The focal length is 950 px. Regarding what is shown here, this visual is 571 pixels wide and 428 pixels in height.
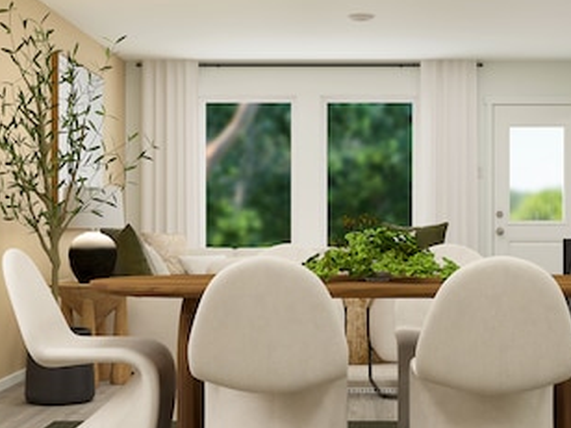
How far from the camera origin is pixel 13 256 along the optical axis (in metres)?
3.50

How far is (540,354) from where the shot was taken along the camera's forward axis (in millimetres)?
2762

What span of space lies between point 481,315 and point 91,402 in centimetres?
297

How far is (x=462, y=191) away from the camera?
840 cm

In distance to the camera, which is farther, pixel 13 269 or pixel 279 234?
pixel 279 234

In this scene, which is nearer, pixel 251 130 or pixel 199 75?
pixel 199 75

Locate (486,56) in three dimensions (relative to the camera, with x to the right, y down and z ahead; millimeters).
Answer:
(1774, -1390, 8269)

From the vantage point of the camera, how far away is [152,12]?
6623mm

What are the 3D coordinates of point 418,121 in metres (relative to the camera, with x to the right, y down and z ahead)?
(1.21, -0.85, 8.60)

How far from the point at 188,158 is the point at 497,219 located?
2.85 m

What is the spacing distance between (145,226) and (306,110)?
1803 mm

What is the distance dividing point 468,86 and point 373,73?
875 mm

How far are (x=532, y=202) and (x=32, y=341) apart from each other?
6.00 m

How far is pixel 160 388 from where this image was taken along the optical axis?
3.50 meters

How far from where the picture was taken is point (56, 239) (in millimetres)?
5362

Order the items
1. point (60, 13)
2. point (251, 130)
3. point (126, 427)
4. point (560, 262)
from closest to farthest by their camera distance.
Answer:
1. point (126, 427)
2. point (60, 13)
3. point (560, 262)
4. point (251, 130)

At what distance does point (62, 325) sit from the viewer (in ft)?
12.2

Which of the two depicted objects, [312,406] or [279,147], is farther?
[279,147]

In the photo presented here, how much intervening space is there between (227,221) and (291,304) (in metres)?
8.35

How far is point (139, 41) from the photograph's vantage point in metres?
7.74

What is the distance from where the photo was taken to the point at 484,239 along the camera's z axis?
8.45 m

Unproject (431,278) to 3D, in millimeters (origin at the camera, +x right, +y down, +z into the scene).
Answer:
(534, 238, 3444)

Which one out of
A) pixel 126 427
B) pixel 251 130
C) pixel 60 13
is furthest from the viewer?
pixel 251 130
